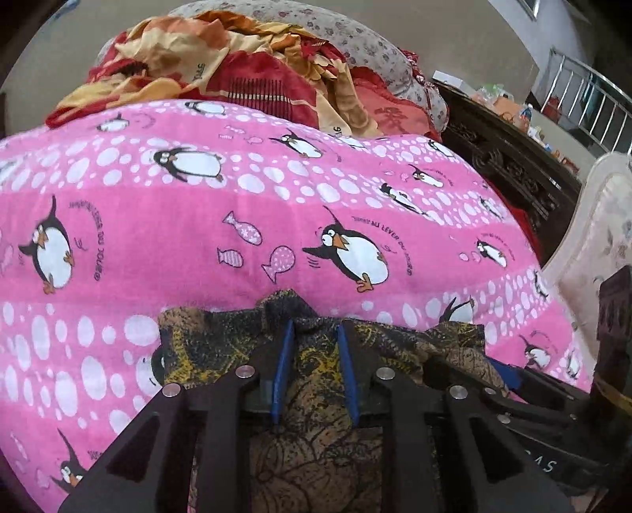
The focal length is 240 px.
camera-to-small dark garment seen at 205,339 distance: 8.7 centimeters
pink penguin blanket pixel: 237,221
